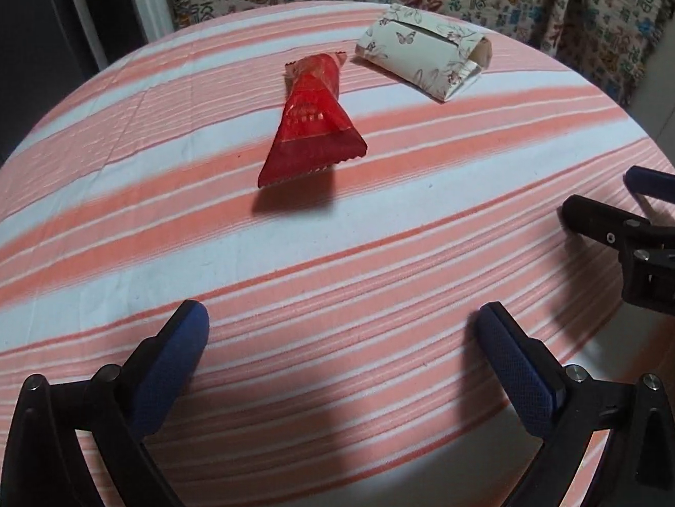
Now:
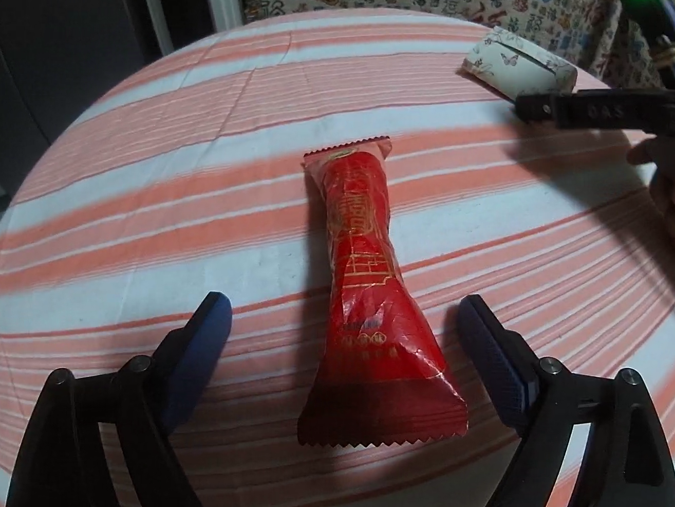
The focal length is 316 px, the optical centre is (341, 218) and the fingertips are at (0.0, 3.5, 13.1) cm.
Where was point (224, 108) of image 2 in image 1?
[115, 134]
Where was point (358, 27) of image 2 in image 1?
[258, 27]
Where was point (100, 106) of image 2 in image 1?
[28, 140]
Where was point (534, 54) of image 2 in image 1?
[433, 27]
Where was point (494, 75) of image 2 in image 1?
[388, 57]
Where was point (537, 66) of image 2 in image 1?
[437, 40]
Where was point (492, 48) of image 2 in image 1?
[387, 28]
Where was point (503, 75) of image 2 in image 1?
[397, 55]
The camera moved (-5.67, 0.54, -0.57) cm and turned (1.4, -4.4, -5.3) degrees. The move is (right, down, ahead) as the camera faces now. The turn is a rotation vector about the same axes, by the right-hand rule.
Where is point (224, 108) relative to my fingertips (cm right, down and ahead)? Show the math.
In image 1: (115, 134)
Lens distortion: too large to triangulate
Depth ≈ 18.5 cm
Right of the camera ≈ -7.6 cm
Down from the camera ≈ -7.1 cm
Offset = (right, down, depth) - fingertips = (-7.6, -7.1, 18.5) - (0.0, 3.5, 13.1) = (-7.6, -10.6, 5.4) cm
Between the fingers? no
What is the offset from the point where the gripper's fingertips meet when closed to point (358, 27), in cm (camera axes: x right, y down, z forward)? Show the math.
In image 1: (258, 27)
Lens distortion: too large to triangulate
Depth ≈ 26.7 cm
Right of the camera ≈ 1.6 cm
Down from the camera ≈ -18.5 cm
Offset = (right, down, depth) - fingertips = (1.6, -18.5, 26.7) - (0.0, 3.5, 13.1) = (1.6, -22.0, 13.6) cm
Between the fingers? no
